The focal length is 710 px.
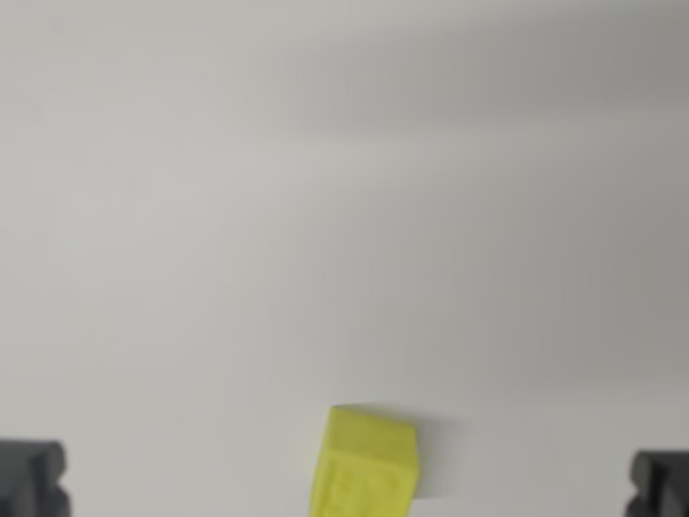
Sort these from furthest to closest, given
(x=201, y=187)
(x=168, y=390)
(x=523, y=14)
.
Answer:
(x=168, y=390) → (x=201, y=187) → (x=523, y=14)

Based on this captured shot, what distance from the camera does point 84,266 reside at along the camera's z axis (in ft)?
1.417

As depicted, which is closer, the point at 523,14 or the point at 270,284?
the point at 523,14

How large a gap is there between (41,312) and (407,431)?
23.5cm

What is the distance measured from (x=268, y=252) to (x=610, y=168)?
0.665ft

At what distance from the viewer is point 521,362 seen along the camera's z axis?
1.423ft

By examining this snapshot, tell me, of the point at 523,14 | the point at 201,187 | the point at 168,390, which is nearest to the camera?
the point at 523,14

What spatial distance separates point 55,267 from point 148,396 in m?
0.096

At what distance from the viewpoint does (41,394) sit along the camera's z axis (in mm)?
451

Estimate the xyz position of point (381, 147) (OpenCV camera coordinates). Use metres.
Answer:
(0.021, -0.063, 0.410)

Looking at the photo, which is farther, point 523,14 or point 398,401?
point 398,401

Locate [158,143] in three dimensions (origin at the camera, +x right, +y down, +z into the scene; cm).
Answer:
(-10.6, -6.6, 41.4)

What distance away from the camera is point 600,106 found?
40.0 cm

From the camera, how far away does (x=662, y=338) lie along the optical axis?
427 millimetres

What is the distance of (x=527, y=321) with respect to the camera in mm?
428

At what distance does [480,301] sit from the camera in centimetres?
42.7

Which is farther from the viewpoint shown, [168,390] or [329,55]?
[168,390]

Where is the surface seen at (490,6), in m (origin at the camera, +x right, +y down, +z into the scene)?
(0.079, -0.137, 0.392)

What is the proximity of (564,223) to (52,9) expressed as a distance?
311 mm

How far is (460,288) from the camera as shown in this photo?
42.5 centimetres

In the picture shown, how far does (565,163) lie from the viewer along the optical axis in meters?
0.408

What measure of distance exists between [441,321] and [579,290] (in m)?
0.084

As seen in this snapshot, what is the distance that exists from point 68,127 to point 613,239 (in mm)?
320
